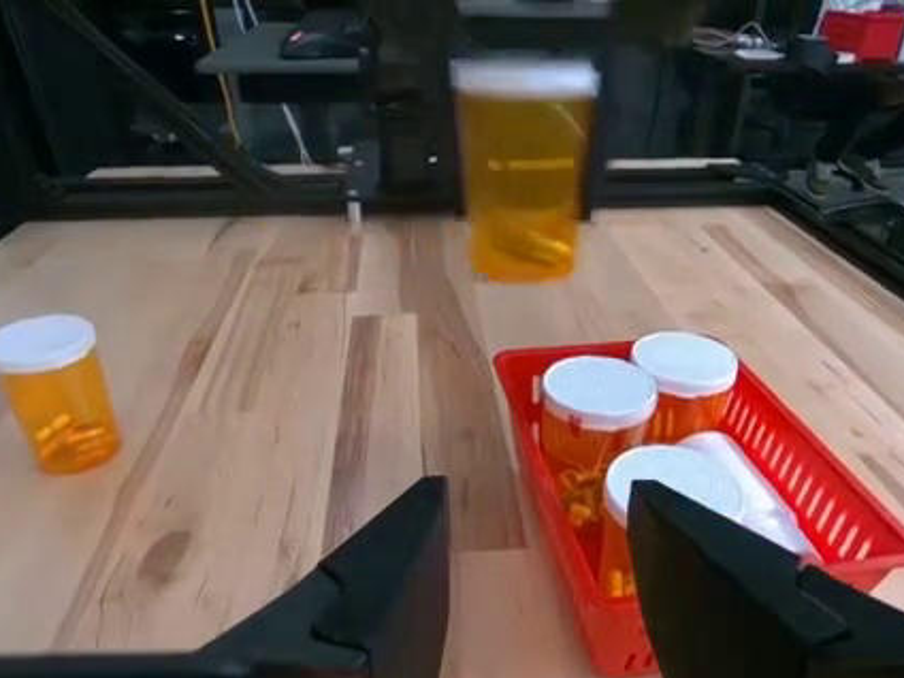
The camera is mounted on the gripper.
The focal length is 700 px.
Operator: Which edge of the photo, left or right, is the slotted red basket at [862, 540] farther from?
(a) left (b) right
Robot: a
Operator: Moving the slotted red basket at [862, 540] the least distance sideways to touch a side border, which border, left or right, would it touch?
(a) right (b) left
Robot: a
